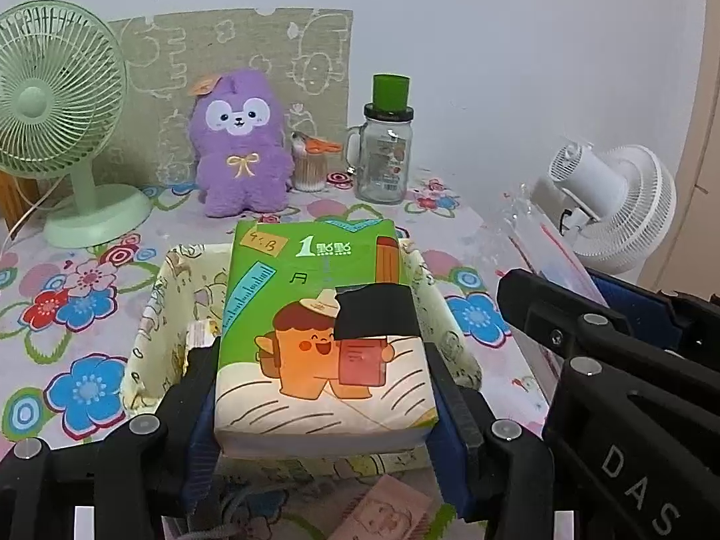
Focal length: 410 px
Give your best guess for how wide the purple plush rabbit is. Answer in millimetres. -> About 125 millimeters
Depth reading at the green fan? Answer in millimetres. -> About 343 millimeters
